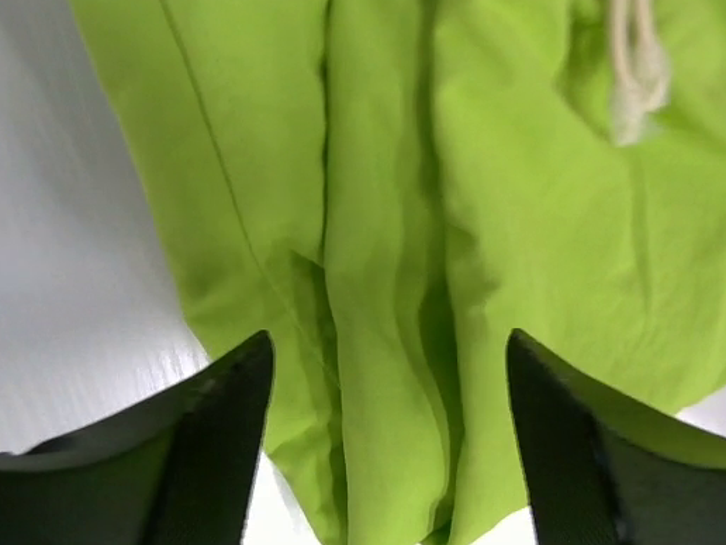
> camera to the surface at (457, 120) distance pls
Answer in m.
It's about 0.15 m away.
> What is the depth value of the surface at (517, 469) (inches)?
8 in, roughly.
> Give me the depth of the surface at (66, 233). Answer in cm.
Approximately 15 cm.
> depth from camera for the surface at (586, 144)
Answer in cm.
Approximately 17 cm.
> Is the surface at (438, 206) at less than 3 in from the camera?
No
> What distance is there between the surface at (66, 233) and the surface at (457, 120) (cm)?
Roughly 11 cm.
